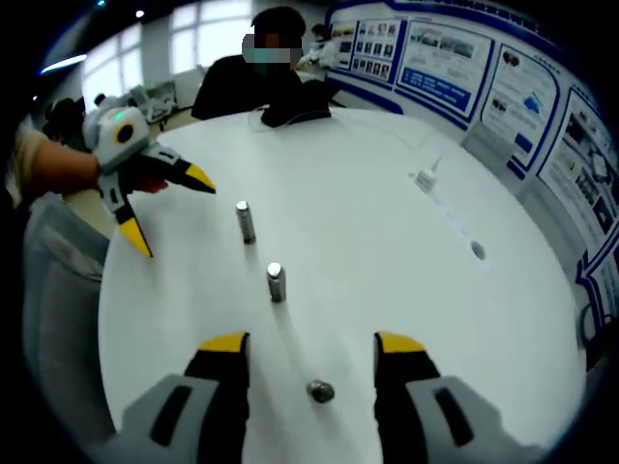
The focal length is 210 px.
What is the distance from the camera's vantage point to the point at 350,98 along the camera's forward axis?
9.362ft

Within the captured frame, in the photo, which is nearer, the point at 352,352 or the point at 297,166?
the point at 352,352

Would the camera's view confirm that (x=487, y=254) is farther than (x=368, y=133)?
No

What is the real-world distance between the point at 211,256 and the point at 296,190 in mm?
161

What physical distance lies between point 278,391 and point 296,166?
340 millimetres

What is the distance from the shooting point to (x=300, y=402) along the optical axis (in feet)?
0.448

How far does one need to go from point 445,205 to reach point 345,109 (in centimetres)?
56.2

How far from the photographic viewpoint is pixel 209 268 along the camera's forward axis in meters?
0.210

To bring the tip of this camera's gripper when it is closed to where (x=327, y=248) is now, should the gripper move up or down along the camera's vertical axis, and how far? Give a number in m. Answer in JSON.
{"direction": "up", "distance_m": 0.051}

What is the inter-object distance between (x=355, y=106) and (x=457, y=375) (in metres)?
3.636

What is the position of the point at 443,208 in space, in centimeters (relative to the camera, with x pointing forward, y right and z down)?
(33.3, 25.1, -6.1)

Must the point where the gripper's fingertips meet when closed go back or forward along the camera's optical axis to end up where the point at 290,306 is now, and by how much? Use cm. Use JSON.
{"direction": "forward", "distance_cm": 7.0}

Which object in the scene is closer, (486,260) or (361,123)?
(486,260)

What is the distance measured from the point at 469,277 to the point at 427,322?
0.392 feet

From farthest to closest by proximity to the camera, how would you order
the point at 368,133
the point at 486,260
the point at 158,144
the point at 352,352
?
the point at 368,133 > the point at 486,260 > the point at 158,144 > the point at 352,352

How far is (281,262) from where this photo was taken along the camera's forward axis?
22.7 centimetres

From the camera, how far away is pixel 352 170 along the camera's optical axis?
1.201 ft

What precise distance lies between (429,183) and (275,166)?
0.292 meters

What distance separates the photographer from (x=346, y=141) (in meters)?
0.454

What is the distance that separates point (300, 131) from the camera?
1.521 ft

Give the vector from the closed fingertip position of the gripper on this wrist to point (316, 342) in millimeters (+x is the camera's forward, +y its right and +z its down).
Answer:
(49, -1, 35)

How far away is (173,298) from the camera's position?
180 mm

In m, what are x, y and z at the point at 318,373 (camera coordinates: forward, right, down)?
(0.156, 0.005, 0.121)

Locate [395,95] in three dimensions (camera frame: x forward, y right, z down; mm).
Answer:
(2016, 1073, -1892)

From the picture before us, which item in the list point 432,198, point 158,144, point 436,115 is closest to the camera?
point 158,144

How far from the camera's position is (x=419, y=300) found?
0.211 metres

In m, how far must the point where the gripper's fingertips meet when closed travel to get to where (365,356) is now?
0.081
